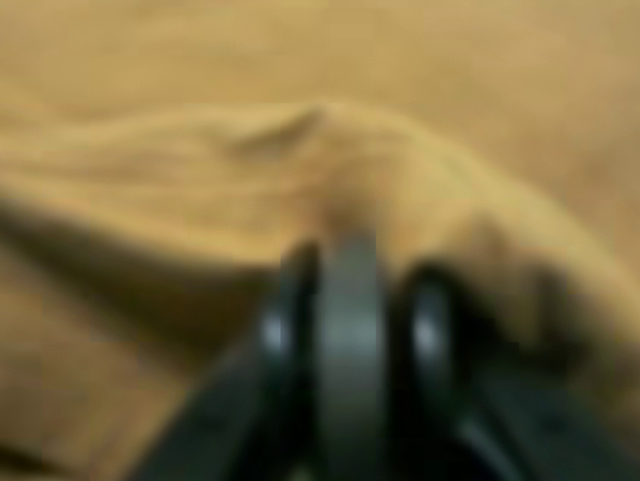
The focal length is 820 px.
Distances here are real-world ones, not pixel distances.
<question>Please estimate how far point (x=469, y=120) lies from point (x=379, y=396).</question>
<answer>10.6 cm</answer>
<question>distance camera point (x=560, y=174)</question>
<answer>18.0 cm</answer>
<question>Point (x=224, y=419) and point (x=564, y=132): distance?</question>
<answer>12.4 cm</answer>
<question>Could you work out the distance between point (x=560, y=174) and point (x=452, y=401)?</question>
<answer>10.4 cm</answer>
